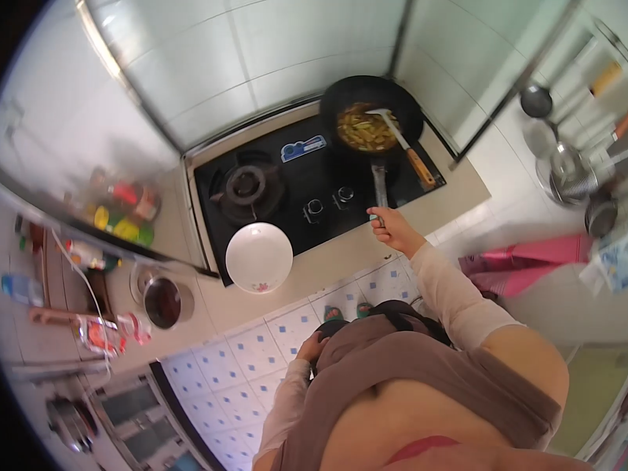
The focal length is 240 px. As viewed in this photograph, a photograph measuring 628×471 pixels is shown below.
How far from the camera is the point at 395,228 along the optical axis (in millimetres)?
491

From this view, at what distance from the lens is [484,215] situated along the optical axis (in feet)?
2.435

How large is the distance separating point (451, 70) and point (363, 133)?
0.401 meters

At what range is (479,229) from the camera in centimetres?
80.3

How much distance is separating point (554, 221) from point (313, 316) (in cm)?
127.3

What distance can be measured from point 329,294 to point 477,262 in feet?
2.704

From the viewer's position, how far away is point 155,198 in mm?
666

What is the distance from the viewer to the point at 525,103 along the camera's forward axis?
1.137ft

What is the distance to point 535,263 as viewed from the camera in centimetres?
51.3

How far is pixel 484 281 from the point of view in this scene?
0.727m

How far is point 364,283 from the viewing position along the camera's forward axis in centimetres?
128.4

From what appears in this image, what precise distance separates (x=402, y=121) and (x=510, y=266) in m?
1.131

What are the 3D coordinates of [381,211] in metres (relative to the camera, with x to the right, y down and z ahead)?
(0.148, -0.053, 0.520)

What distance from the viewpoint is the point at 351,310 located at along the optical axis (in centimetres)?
136.4

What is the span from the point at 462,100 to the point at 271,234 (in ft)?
2.427

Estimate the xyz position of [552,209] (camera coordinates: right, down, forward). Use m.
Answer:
(0.670, -0.074, 0.431)

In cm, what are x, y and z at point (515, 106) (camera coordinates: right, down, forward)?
(48.0, -32.4, 37.1)

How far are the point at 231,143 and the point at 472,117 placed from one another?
2.606 ft
